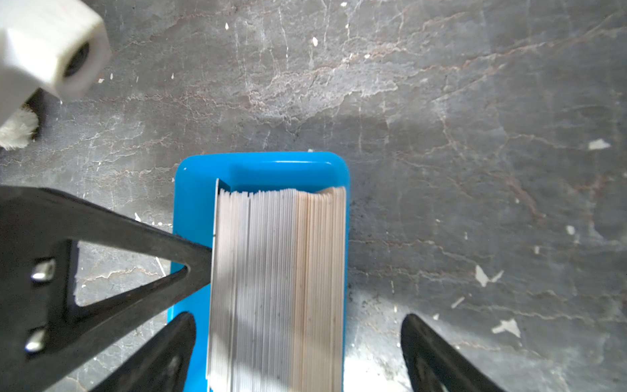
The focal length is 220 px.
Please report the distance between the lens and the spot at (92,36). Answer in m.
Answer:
Somewhere near 0.079 m.
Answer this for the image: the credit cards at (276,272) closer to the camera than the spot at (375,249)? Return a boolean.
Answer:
True
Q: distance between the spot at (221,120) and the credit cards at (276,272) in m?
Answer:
Roughly 0.120 m.
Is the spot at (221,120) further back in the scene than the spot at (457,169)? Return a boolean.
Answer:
True
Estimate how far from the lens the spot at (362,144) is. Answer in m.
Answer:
Somewhere near 0.138 m.
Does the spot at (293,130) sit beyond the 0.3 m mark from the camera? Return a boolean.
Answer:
False
